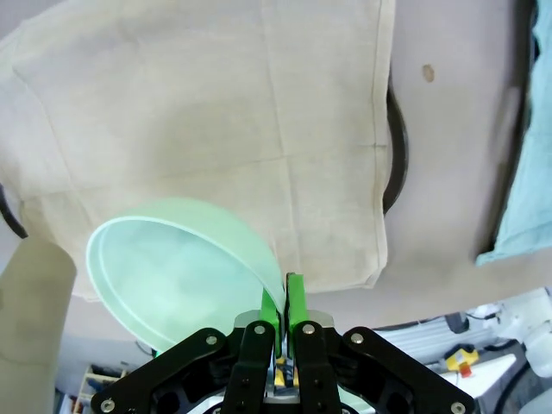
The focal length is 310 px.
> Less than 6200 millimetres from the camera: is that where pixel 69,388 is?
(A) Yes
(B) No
(A) Yes
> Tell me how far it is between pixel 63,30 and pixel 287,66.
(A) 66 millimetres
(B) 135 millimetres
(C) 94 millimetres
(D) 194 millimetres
(D) 194 millimetres
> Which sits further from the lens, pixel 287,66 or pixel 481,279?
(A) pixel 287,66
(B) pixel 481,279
(B) pixel 481,279
